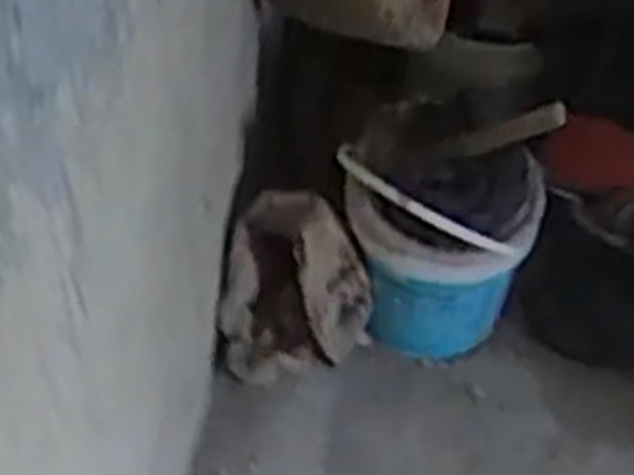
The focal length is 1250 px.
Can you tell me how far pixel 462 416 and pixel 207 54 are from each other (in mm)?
630

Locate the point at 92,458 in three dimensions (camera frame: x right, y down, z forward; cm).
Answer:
(-25.2, 24.9, 139.2)

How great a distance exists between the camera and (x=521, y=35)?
175.3 cm

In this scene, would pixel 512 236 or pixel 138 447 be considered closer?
pixel 138 447

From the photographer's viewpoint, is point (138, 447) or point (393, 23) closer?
point (138, 447)

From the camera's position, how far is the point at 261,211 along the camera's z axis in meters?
1.79

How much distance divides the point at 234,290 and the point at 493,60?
0.49m

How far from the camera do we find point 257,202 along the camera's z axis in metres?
1.78

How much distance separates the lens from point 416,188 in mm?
1626

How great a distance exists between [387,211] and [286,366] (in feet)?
1.00

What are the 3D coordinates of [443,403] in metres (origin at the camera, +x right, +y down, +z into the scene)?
(0.182, 0.238, 1.790)

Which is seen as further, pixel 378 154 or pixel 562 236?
pixel 562 236

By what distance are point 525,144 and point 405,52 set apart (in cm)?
22.3

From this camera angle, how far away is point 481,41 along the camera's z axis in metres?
1.74

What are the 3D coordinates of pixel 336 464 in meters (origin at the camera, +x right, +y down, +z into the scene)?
(0.027, 0.314, 1.719)

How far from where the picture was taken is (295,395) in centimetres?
176.5

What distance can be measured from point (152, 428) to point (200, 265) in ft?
1.14

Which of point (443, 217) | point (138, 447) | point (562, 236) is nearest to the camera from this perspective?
point (138, 447)

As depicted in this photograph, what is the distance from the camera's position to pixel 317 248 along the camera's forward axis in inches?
69.00

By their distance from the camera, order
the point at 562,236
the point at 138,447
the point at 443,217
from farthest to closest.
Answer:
the point at 562,236
the point at 443,217
the point at 138,447

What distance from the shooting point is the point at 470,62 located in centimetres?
177.0

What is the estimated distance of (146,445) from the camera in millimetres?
1464

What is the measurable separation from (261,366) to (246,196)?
0.811 feet
